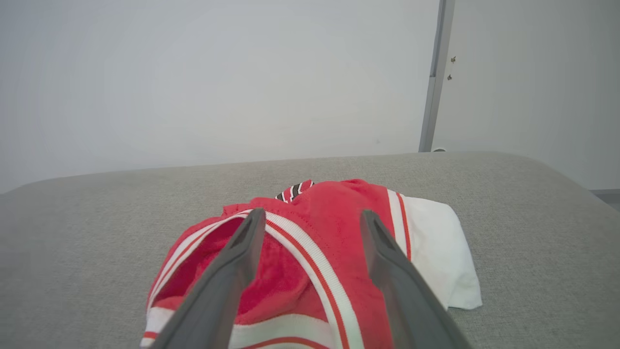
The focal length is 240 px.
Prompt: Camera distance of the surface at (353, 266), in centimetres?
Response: 14.9 cm

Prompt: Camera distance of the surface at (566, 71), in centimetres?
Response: 49.2 cm

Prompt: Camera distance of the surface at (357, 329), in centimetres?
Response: 12.9 cm

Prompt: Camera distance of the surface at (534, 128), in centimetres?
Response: 56.0 cm

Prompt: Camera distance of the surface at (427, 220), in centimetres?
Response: 19.3 cm

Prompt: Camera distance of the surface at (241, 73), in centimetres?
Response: 50.7 cm

